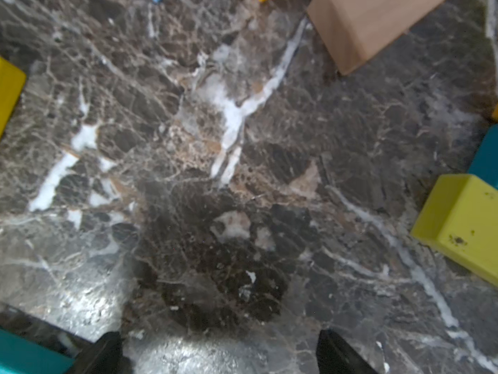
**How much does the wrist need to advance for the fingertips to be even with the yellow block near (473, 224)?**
22 mm

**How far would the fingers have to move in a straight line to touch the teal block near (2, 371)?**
76 mm

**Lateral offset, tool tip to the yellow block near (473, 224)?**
Right: 104 mm

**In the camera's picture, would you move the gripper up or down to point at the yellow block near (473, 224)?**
Up

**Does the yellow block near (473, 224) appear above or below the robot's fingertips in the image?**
Above

